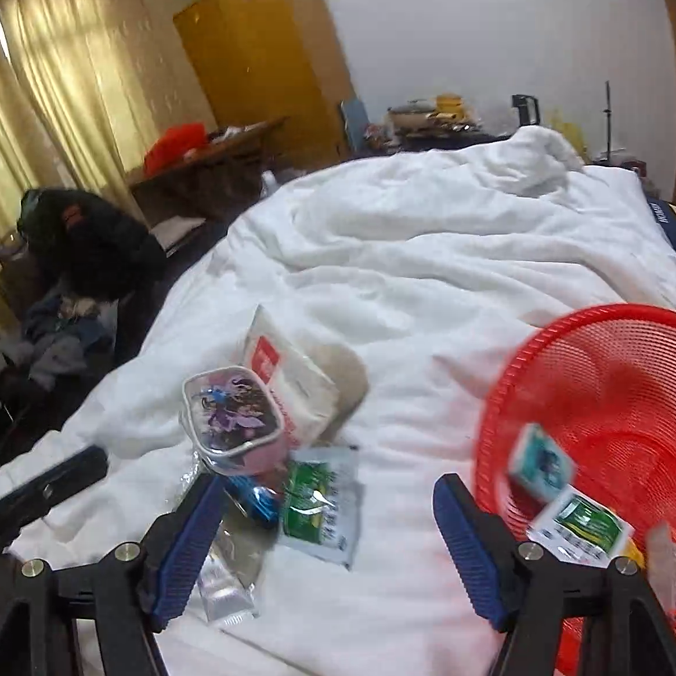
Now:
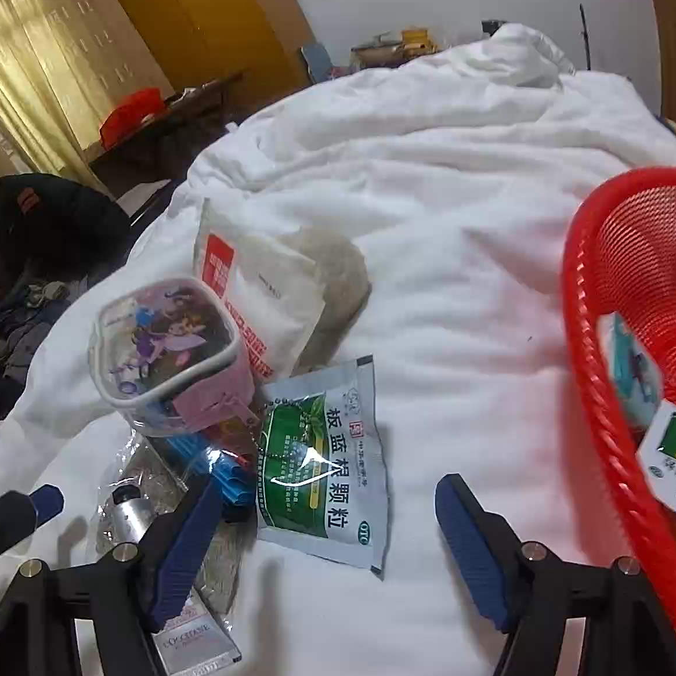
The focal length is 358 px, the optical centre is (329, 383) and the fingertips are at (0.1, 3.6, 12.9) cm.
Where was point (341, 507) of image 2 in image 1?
[330, 527]
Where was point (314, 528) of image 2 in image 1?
[313, 538]
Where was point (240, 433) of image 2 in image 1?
[276, 478]
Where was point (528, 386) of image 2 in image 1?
[457, 468]
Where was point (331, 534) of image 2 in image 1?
[323, 542]
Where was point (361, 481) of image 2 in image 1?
[343, 514]
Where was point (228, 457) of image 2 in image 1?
[269, 492]
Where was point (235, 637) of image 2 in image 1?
[255, 601]
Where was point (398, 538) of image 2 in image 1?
[362, 548]
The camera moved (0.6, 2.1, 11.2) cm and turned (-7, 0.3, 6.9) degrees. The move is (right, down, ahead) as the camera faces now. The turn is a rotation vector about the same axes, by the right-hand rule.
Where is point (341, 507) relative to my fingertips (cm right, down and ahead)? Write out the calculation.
Match in image 1: (330, 527)
Lens distortion: too large to triangulate
Depth ≈ 14.2 cm
Right of the camera ≈ 0.5 cm
Down from the camera ≈ 5.1 cm
From the fingertips = (right, down, depth) - fingertips = (0.5, 5.1, 14.2) - (0.1, 3.6, 12.9) = (0.4, 1.5, 1.3) cm
If I closed now, would that point be between the fingertips? maybe
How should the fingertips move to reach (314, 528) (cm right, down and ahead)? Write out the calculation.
Match in image 1: (313, 538)
Lens distortion: too large to triangulate
Depth ≈ 14.4 cm
Right of the camera ≈ -0.6 cm
Down from the camera ≈ 6.2 cm
From the fingertips = (right, down, depth) - fingertips = (-0.6, 6.2, 14.4) - (0.1, 3.6, 12.9) = (-0.7, 2.6, 1.5) cm
If I closed now, would that point be between the fingertips? no
